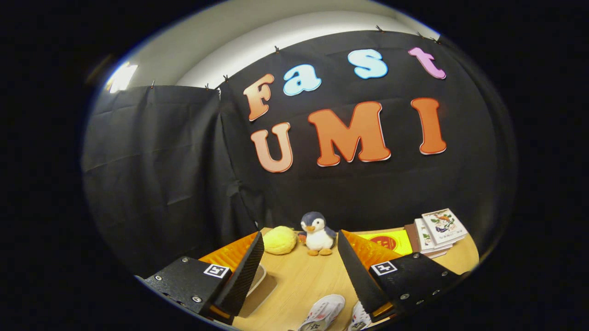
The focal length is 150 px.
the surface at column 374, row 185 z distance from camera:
70.0 cm
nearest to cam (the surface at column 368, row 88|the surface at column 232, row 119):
The surface at column 368, row 88
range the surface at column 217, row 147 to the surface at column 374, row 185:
114.2 cm
